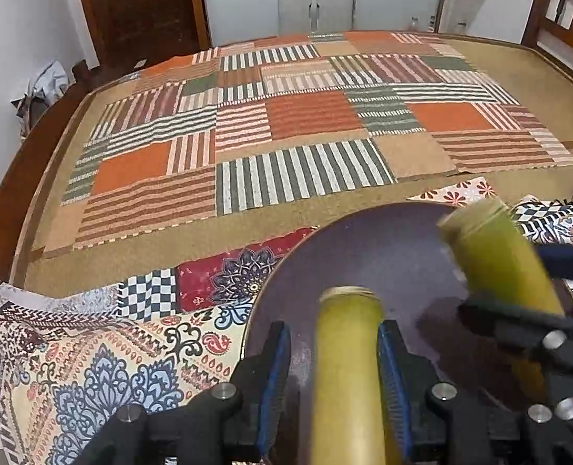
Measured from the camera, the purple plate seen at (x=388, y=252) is 18.2 centimetres away.
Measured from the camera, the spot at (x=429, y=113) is 62.0 centimetres away.
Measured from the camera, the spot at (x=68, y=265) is 46.9 centimetres away.
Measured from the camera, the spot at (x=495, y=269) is 10.3 centimetres away.
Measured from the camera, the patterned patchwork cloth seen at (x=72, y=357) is 18.0 centimetres away.
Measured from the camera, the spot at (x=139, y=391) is 16.3 centimetres away.
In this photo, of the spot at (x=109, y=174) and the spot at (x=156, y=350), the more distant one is the spot at (x=109, y=174).
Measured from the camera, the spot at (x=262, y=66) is 81.8 centimetres away.
